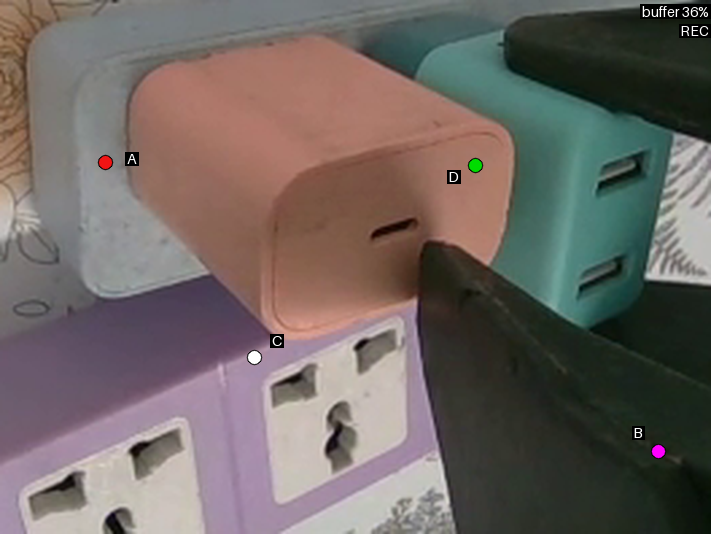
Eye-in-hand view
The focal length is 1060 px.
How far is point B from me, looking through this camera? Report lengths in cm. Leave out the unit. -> 8.2
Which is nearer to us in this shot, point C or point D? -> point D
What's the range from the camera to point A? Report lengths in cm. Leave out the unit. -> 16.5
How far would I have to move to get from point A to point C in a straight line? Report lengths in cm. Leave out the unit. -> 5.2
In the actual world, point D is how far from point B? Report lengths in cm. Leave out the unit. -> 7.5
